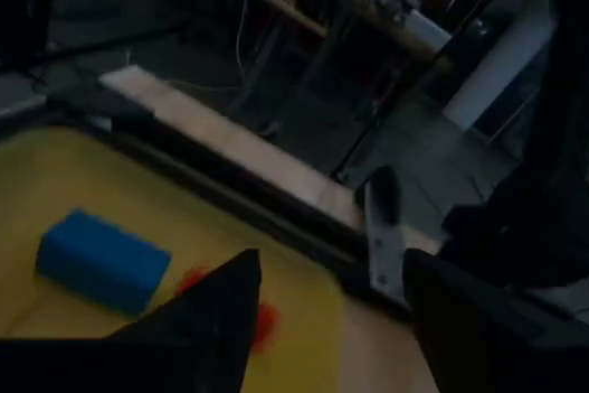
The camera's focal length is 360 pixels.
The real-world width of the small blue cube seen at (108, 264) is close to 0.037 metres.
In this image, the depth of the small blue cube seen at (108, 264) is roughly 0.182 metres.
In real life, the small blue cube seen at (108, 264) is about 0.059 metres long.
